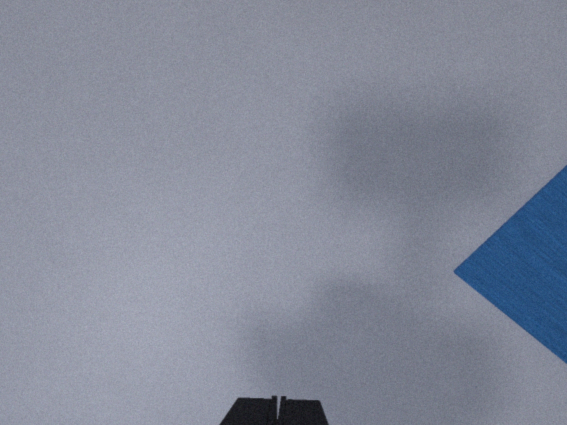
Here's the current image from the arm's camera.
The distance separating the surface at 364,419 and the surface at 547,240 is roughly 4.6in.
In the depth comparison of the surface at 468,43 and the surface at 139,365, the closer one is the surface at 468,43.
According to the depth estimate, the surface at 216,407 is 11.1in from the camera.
